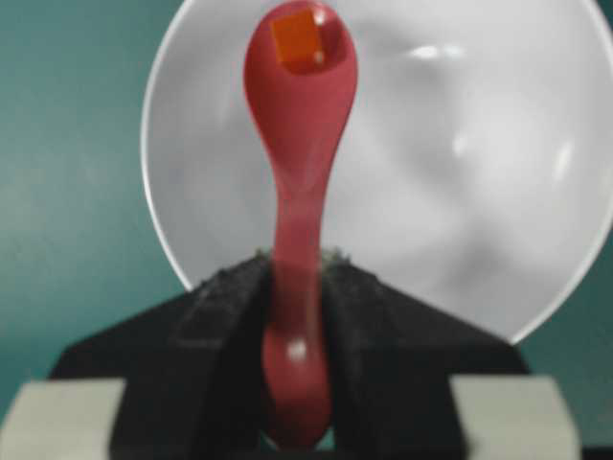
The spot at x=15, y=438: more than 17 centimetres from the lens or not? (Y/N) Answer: N
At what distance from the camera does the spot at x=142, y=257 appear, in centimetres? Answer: It's 27.9 centimetres away.
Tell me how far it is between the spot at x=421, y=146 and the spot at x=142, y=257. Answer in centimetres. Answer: It comes to 13.2 centimetres.
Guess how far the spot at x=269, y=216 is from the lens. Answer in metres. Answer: I'd say 0.247 metres.
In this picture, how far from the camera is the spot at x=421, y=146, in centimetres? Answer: The spot at x=421, y=146 sits about 24.2 centimetres away.
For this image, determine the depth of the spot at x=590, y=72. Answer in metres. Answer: That's 0.187 metres.
